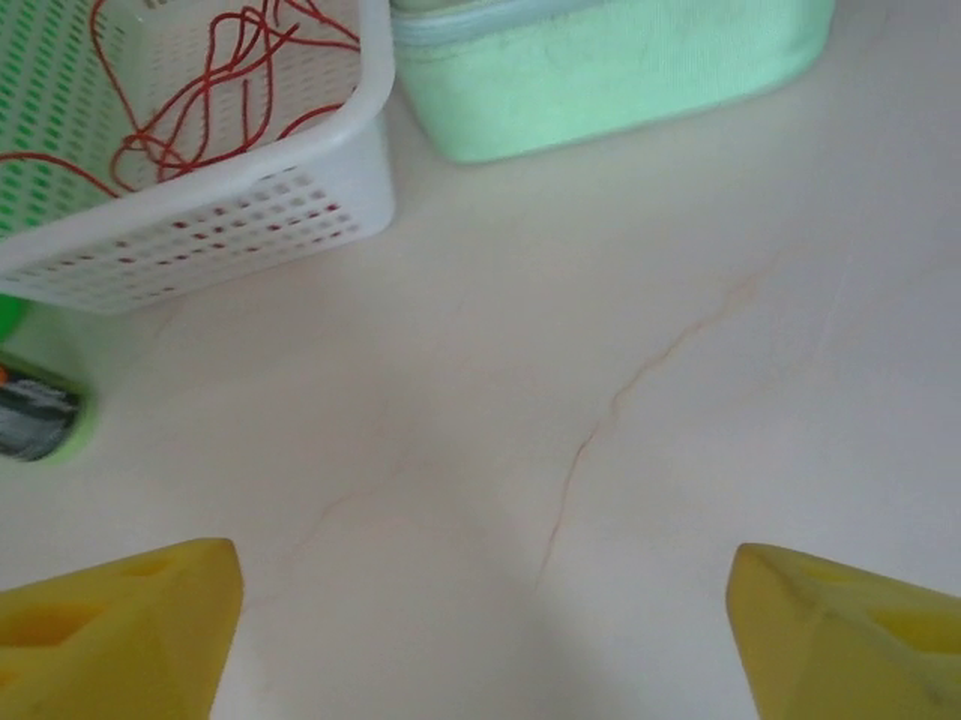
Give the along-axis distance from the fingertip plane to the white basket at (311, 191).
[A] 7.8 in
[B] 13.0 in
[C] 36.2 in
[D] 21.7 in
A

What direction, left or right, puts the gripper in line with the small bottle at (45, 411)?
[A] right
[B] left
B

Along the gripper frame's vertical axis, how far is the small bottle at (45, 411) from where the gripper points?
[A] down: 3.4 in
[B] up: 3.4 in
A

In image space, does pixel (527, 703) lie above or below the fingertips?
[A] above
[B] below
B

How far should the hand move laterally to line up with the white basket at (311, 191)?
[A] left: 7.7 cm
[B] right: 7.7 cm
A

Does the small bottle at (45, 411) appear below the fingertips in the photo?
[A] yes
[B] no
B

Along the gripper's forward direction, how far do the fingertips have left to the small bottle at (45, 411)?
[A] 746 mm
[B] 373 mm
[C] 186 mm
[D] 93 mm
C

